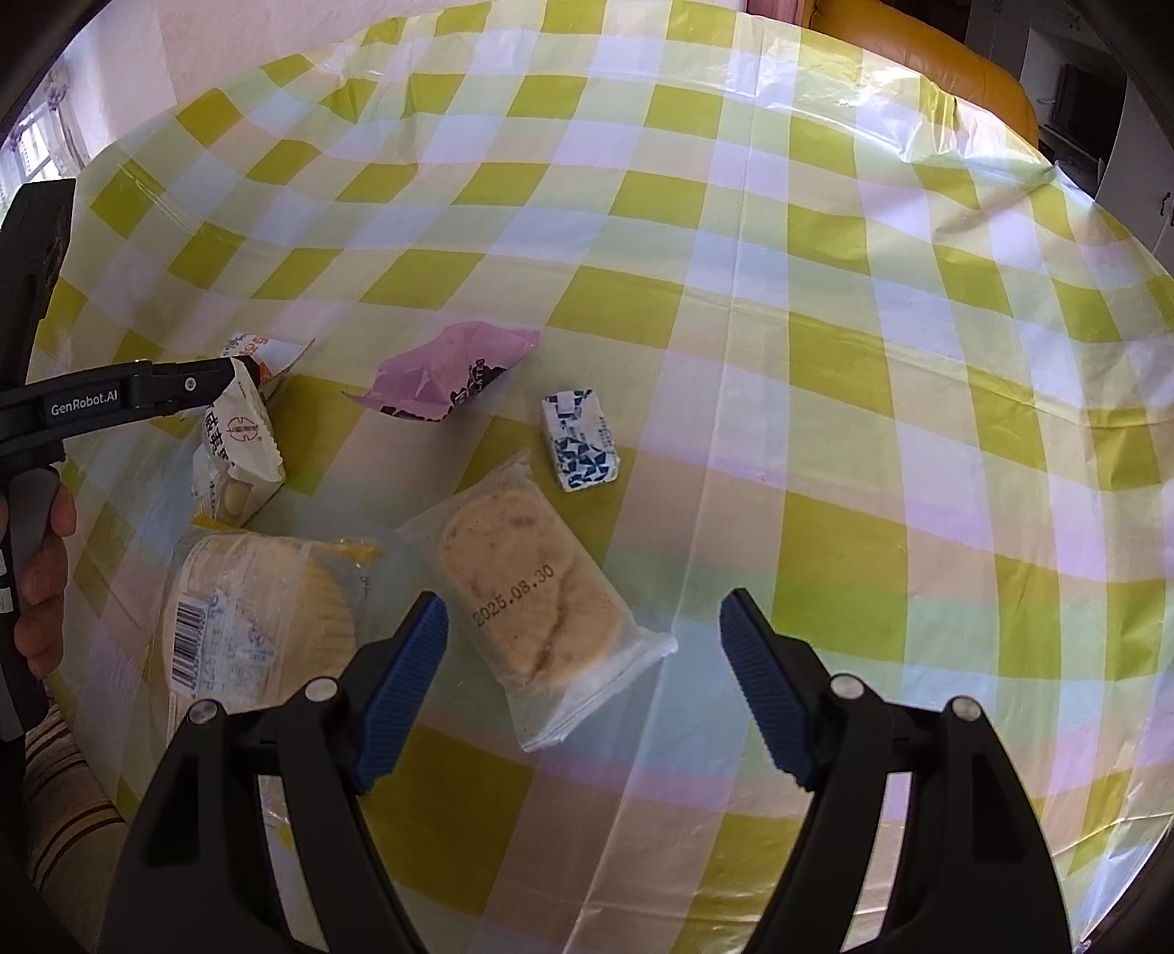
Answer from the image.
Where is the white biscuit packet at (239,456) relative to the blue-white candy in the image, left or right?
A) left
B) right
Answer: A)
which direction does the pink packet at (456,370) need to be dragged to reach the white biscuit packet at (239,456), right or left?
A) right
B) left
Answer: B)
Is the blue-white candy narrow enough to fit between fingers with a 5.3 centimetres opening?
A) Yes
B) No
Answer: A)
